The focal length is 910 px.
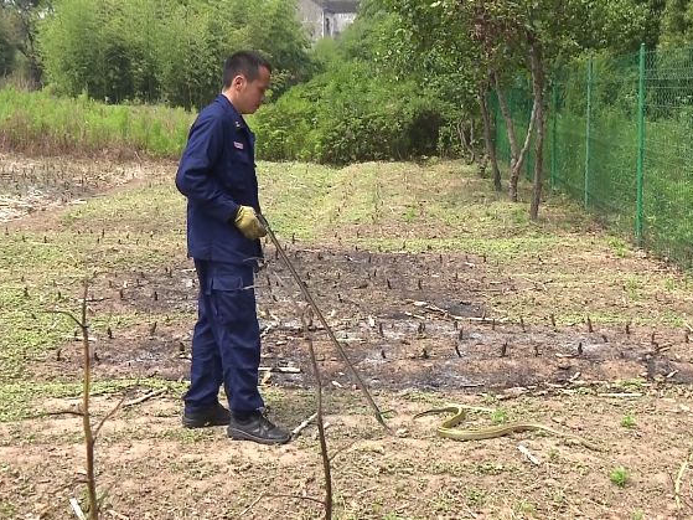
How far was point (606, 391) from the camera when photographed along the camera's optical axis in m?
4.74

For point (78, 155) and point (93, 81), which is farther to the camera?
point (93, 81)

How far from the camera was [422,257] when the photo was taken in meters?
8.56

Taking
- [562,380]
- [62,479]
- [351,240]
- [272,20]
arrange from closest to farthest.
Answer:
[62,479] < [562,380] < [351,240] < [272,20]

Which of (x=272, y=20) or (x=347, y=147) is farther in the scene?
(x=272, y=20)

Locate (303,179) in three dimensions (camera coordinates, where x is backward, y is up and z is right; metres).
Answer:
(-16.23, 1.44, -0.78)

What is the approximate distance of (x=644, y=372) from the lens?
502 cm

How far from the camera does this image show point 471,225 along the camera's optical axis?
1067cm

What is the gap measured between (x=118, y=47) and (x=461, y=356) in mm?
26554

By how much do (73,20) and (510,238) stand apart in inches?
920

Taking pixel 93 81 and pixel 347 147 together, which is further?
pixel 93 81

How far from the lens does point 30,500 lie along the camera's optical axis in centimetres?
352

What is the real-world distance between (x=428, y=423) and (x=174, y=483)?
125 centimetres

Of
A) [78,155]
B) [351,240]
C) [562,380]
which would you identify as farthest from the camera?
[78,155]

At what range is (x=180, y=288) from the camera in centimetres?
729

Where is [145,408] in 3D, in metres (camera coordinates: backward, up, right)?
(-4.50, -0.73, -0.99)

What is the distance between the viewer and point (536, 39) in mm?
10222

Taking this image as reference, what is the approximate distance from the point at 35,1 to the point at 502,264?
47972 millimetres

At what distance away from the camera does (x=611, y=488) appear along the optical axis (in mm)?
3570

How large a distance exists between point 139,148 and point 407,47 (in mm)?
8450

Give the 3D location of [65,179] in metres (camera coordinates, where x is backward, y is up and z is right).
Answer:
(-15.70, 1.39, -4.84)

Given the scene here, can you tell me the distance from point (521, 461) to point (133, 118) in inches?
723

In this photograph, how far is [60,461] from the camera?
12.5 feet
